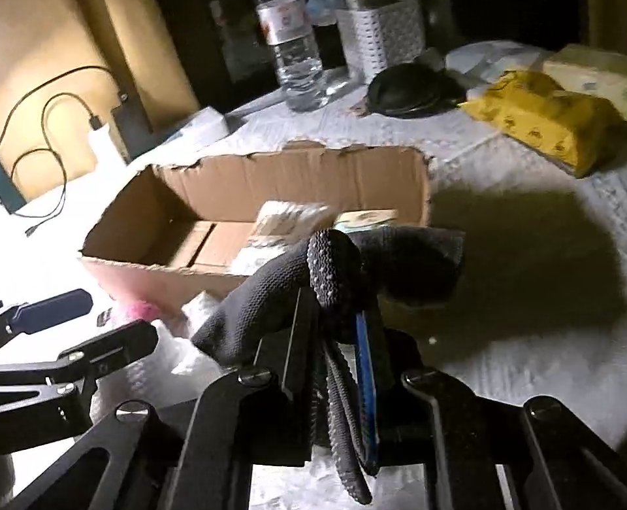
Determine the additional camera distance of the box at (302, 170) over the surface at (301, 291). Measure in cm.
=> 19.5 centimetres, approximately.
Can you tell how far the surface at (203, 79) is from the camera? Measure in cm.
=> I'd say 55.4 centimetres.
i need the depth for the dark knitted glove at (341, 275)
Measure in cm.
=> Looks like 11.7 centimetres.
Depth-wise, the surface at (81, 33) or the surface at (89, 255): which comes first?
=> It looks like the surface at (89, 255) is nearer.
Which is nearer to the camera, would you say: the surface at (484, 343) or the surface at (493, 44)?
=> I'd say the surface at (484, 343).
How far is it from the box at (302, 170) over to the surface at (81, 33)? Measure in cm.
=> My estimate is 34.5 centimetres.
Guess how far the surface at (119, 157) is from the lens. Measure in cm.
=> Maybe 45.7 centimetres.
